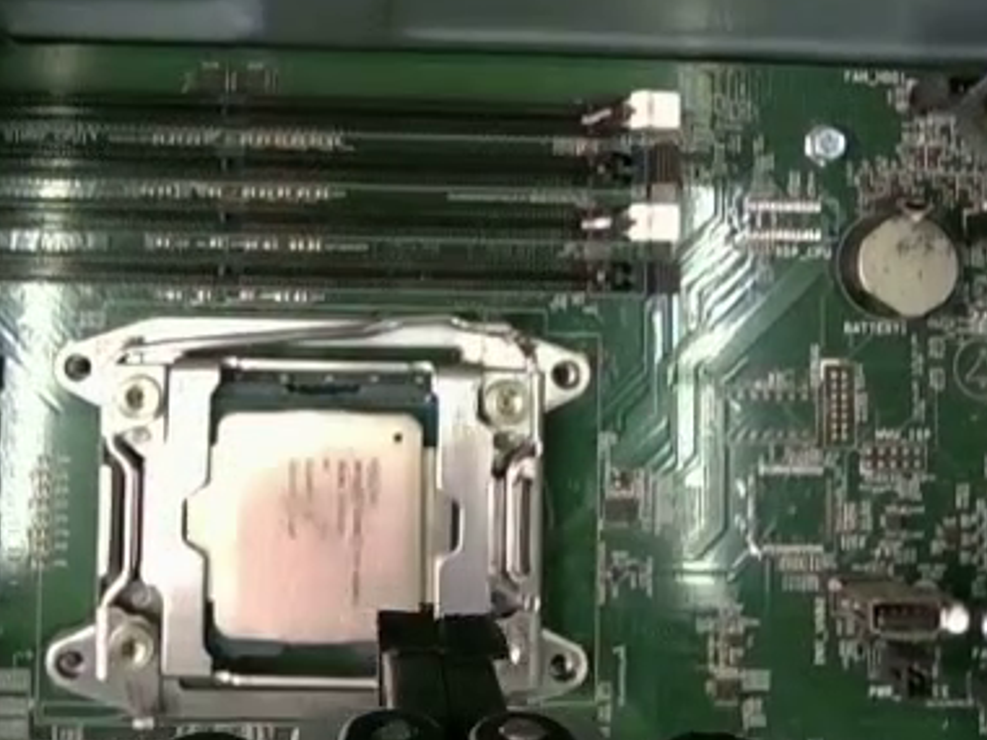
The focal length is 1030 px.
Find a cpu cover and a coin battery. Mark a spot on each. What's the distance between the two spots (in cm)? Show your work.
Cpu cover: at (510, 515), depth ≈ 19.3 cm
Coin battery: at (899, 266), depth ≈ 19.8 cm
Offset across the image ≈ 9.0 cm
Depth offset = 19.8 - 19.3 = 0.5 cm
Total distance = √(offset across the image² + depth offset²) = √(9.0² + 0.5²) = 9.0 cm
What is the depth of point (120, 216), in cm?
19.8
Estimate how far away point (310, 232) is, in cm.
20.0
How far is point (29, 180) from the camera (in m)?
0.198
